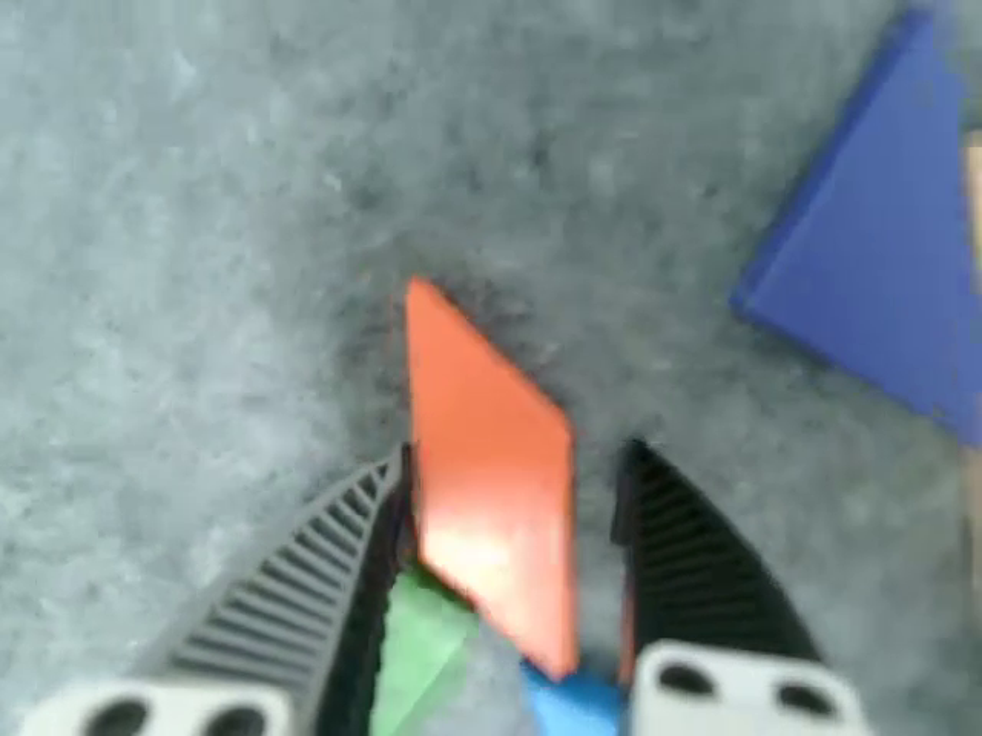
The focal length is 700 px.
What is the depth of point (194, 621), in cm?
8.3
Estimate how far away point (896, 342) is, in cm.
10.1
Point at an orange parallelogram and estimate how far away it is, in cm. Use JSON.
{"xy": [491, 477], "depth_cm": 10.8}
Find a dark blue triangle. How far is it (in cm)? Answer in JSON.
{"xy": [883, 290], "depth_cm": 9.9}
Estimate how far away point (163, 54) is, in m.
0.098
